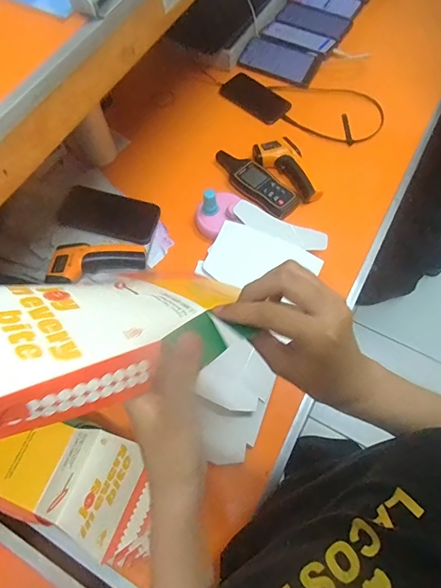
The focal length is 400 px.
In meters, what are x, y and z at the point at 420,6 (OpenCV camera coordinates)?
(0.585, -0.843, 1.165)

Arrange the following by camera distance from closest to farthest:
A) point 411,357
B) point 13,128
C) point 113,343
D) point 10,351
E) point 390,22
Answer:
point 10,351 < point 113,343 < point 13,128 < point 390,22 < point 411,357

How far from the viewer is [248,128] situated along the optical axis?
0.839 m

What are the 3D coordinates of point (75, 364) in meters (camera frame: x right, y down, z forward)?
(-0.082, 0.040, 0.225)

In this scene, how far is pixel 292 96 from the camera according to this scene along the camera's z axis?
0.828 meters

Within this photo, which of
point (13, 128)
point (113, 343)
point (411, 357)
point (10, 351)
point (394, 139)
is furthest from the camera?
point (411, 357)

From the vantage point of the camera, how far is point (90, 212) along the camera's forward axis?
687 millimetres

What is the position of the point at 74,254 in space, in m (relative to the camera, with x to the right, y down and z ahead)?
(-0.226, -0.062, 0.615)

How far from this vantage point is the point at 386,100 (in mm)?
828

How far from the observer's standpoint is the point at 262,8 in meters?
0.937

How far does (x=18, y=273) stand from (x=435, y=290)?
1535 millimetres

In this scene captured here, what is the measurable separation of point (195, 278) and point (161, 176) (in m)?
0.356

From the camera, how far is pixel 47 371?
0.710ft

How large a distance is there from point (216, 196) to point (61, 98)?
1.110 feet

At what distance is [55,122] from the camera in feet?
1.266

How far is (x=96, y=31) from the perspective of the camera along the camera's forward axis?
38.7 cm

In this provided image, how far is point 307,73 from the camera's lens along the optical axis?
0.848m

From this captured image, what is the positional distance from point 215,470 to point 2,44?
73.2 cm

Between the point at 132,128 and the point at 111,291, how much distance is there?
26.16 inches

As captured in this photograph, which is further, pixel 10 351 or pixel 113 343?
pixel 113 343

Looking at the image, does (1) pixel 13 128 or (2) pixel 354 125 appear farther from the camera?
(2) pixel 354 125

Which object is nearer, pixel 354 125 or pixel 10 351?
pixel 10 351

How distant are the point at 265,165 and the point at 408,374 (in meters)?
1.099
